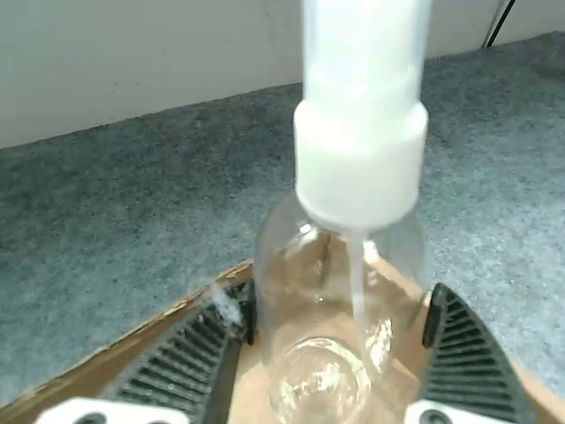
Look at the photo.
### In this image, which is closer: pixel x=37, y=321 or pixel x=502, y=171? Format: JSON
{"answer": "pixel x=37, y=321"}

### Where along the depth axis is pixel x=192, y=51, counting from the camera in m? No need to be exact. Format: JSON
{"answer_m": 0.27}

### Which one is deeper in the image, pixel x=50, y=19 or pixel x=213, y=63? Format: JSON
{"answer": "pixel x=213, y=63"}

